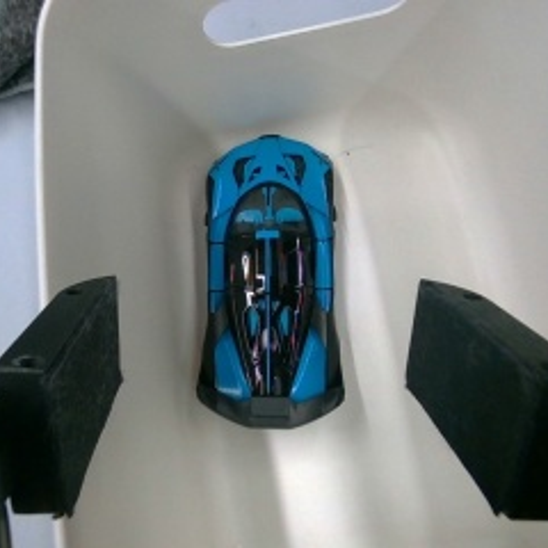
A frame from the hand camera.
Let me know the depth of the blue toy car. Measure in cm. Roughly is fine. 23 centimeters.
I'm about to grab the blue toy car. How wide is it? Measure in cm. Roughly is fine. 6 centimeters.
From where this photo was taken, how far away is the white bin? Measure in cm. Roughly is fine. 24 centimeters.
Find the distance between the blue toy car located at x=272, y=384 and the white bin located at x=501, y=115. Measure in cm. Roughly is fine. 17 centimeters.
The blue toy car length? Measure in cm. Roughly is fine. 15 centimeters.
